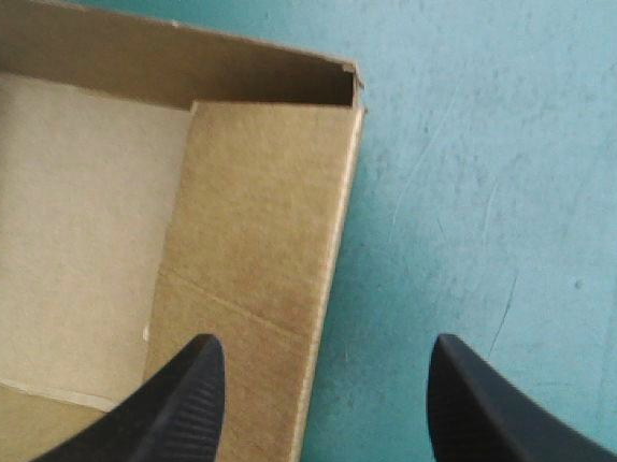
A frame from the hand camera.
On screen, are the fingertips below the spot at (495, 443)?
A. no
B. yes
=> A. no
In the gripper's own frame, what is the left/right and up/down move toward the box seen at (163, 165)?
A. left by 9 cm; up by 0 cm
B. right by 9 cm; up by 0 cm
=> A. left by 9 cm; up by 0 cm
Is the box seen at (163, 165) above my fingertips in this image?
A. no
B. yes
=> B. yes
